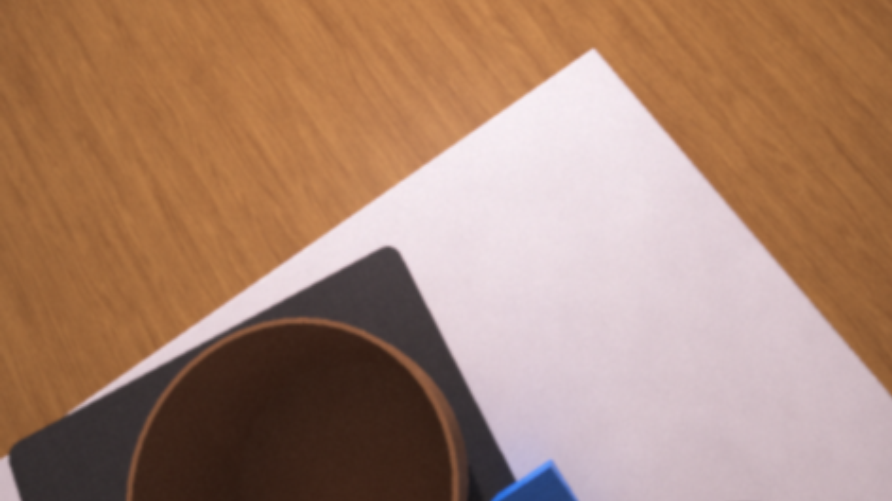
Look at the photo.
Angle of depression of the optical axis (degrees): 74°
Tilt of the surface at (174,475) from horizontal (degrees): 87°
